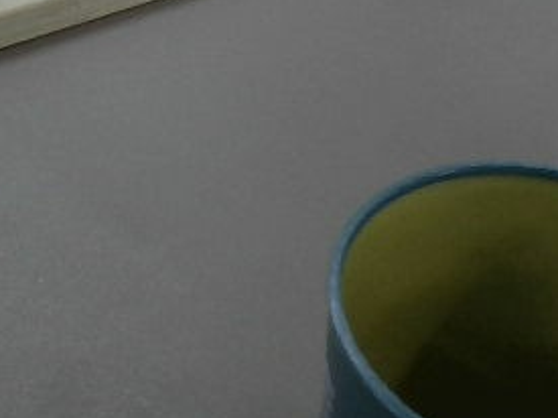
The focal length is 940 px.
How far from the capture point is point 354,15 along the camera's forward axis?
0.463 m

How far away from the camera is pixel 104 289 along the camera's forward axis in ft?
1.002

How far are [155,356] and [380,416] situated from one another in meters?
0.140

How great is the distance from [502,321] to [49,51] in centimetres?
26.6

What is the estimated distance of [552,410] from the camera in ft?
0.739

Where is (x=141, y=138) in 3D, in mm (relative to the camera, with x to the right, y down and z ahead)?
(-53, -27, 370)

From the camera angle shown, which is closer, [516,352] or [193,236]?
[516,352]

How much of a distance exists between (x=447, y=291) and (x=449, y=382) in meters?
0.028

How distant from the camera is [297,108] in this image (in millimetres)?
393

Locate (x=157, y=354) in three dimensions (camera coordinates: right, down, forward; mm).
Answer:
(-35, 42, 285)

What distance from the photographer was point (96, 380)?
0.910ft

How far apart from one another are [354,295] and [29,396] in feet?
0.394

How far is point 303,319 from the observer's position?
0.298 meters

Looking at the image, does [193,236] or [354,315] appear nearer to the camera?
[354,315]

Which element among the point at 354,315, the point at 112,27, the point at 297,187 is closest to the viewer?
the point at 354,315

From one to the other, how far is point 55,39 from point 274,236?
0.161 meters

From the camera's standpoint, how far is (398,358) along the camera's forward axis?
0.223m

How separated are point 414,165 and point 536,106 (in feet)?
0.255

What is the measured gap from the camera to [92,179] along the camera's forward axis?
34.8 cm

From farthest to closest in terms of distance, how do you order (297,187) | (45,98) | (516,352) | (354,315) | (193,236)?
(45,98) → (297,187) → (193,236) → (516,352) → (354,315)

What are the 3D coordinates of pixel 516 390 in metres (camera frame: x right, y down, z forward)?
(0.058, 0.044, 0.229)

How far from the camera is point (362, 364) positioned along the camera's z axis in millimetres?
158

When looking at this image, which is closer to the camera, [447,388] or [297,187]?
[447,388]
